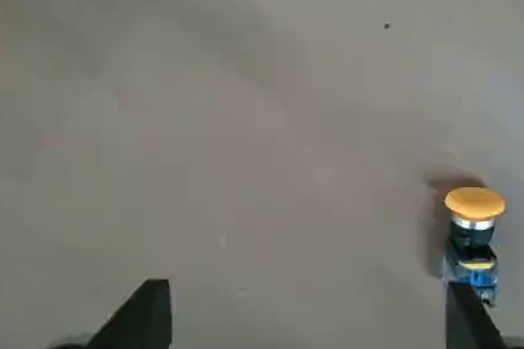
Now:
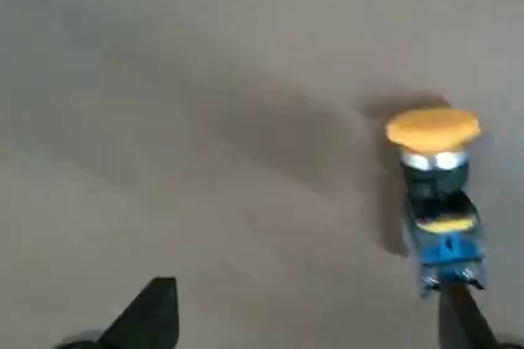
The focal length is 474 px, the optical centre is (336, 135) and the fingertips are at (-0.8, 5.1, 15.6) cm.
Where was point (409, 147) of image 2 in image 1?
[458, 213]
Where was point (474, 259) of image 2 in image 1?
[490, 287]
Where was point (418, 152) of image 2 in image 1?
[464, 217]
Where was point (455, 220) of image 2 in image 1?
[482, 263]
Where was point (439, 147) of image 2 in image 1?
[478, 217]
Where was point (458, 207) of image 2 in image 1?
[485, 254]
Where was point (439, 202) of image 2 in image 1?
[472, 249]
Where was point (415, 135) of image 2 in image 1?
[464, 207]
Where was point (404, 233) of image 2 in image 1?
[443, 265]
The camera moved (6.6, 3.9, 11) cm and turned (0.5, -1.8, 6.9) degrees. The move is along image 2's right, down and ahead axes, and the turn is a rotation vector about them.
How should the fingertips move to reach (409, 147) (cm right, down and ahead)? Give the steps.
Same point in image 1: (458, 213)
Lens distortion: small
Without the rotation = (458, 213) rotated by (-0.5, 1.8, -6.9) degrees = (483, 202)
Parallax in x = 483 - 409 = 74 px
Pixels from centre = 483 - 336 = 147 px
Depth = (focal length × move right - pixels from centre × move ahead) / parallax = (474 × 6.6 - 147 × 11) / 74 = (3128.4 - 1617) / 74 = 1511.4 / 74 = 20.4 cm
Right of the camera = (x - centre x) × depth / focal length = (409 - 336) × 20.4 / 474 = 3.1 cm
Down from the camera = (y - centre y) × depth / focal length = (147 - 135) × 20.4 / 474 = 0.5 cm
Offset = (right, down, depth) - fingertips = (3.1, 0.5, 20.4) - (-0.8, 5.1, 15.6) = (3.9, -4.6, 4.8) cm
If I closed now, would that point be between the fingertips? no
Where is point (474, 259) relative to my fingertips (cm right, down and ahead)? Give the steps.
Same point in image 1: (490, 287)
Lens distortion: small
Without the rotation = (490, 287) rotated by (-0.5, 1.8, -6.9) degrees = (525, 273)
Parallax in x = 525 - 474 = 51 px
Pixels from centre = 525 - 336 = 189 px
Depth = (focal length × move right - pixels from centre × move ahead) / parallax = (474 × 6.6 - 189 × 11) / 51 = (3128.4 - 2079) / 51 = 1049.4 / 51 = 20.6 cm
Right of the camera = (x - centre x) × depth / focal length = (474 - 336) × 20.6 / 474 = 6.0 cm
Down from the camera = (y - centre y) × depth / focal length = (259 - 135) × 20.6 / 474 = 5.4 cm
Offset = (right, down, depth) - fingertips = (6.0, 5.4, 20.6) - (-0.8, 5.1, 15.6) = (6.8, 0.3, 5.0) cm
If I closed now, would that point be between the fingertips? no
